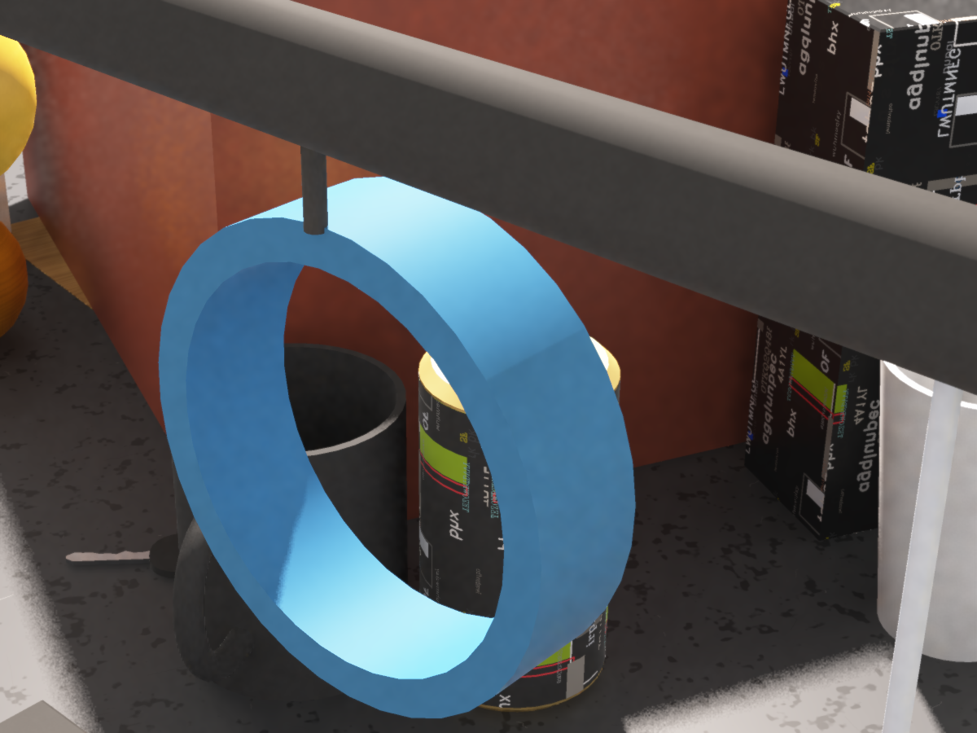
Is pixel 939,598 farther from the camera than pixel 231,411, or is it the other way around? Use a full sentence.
Of pixel 939,598 and pixel 231,411, the more remote from the camera is pixel 939,598.

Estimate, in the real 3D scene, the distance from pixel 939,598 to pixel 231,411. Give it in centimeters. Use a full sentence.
The distance separating pixel 939,598 and pixel 231,411 is roughly 36.7 centimeters.

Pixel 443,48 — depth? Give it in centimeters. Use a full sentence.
Looking through the camera, pixel 443,48 is about 24.8 centimeters away.

